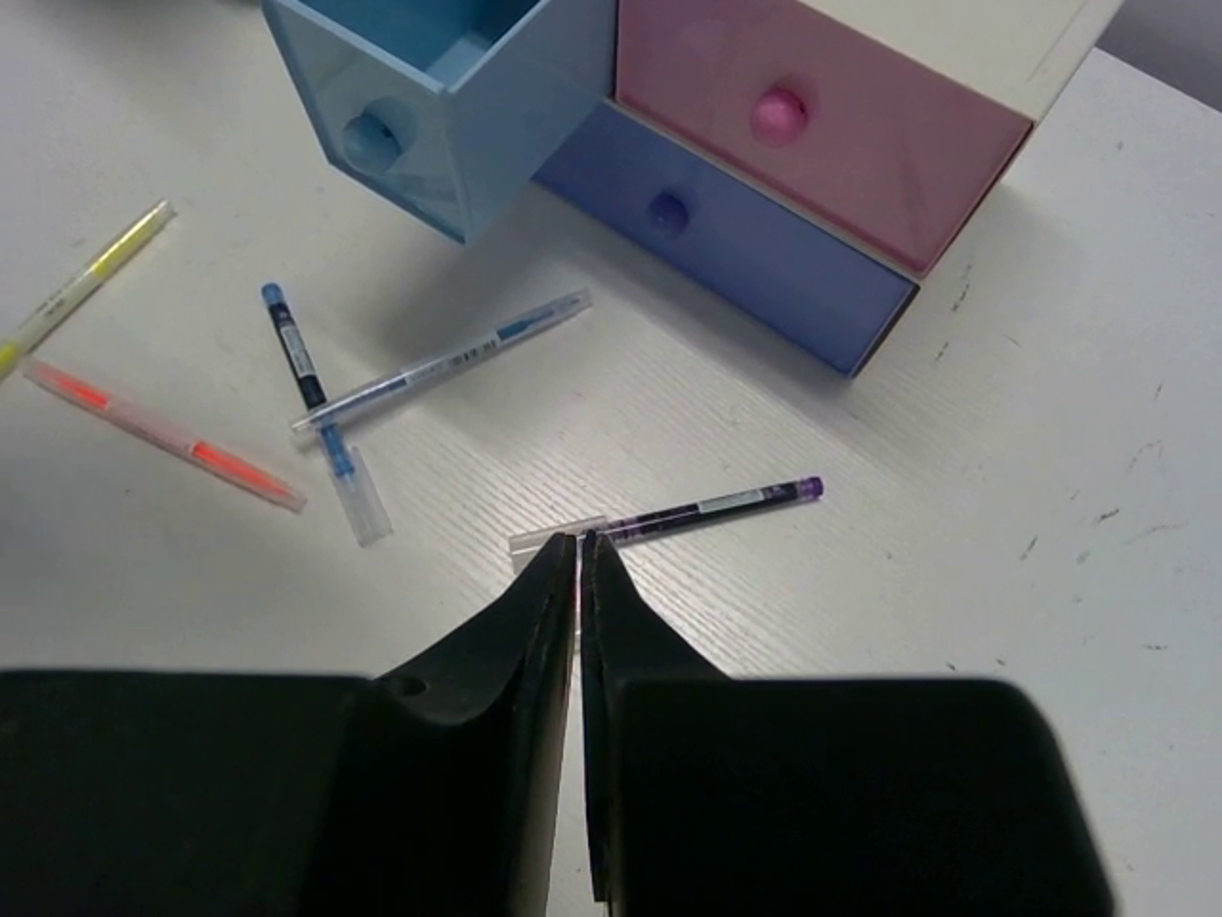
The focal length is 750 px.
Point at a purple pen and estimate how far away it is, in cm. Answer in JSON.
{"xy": [631, 530], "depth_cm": 32.1}
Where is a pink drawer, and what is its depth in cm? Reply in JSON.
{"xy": [808, 106], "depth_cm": 26.1}
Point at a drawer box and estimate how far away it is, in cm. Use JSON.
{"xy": [440, 100], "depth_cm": 22.0}
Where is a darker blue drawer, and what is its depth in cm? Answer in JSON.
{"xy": [808, 285], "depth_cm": 32.9}
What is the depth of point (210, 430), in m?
0.338
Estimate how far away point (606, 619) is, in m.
0.098
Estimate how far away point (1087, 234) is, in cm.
40.5
